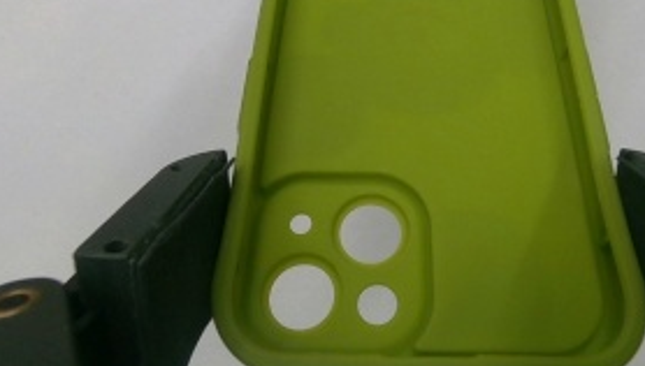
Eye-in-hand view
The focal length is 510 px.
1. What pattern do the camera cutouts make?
Four round holes of differing sizes are grouped in a rounded square in one corner.
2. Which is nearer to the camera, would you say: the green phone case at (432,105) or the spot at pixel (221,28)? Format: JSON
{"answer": "green phone case at (432,105)"}
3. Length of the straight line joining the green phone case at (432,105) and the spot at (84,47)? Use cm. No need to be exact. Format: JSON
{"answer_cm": 28}
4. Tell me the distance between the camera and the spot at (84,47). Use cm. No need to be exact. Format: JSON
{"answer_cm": 31}
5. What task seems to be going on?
A gripper seems to be grasping or handling a phone case.
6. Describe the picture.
A green phone case with round camera holes sits between two dark gripper fingers against a plain pale surface.
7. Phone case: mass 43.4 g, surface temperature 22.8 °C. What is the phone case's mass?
43.4 g
